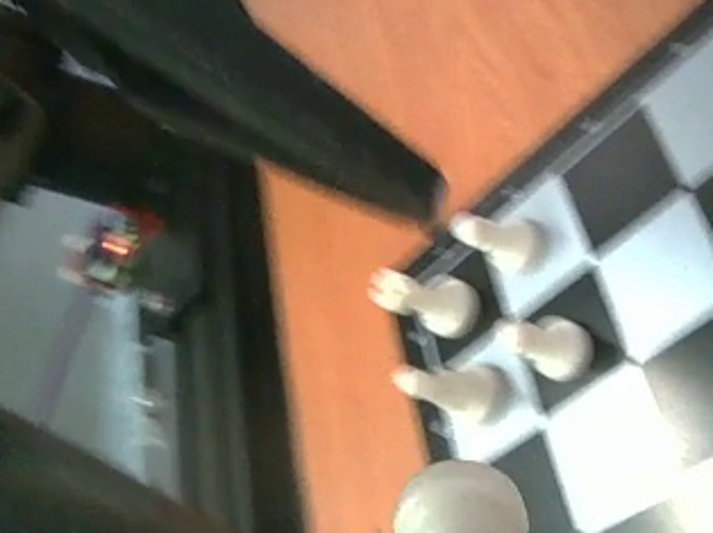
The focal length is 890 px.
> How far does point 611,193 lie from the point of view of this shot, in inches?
The depth is 9.1 inches.
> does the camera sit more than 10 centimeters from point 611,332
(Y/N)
Y
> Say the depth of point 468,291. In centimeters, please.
Point 468,291 sits about 26.2 centimeters away.
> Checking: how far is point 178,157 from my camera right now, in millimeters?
Around 483 millimeters.
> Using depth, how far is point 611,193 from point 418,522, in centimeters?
Best guess: 15.2 centimeters.
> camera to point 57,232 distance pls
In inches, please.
About 25.5 inches.
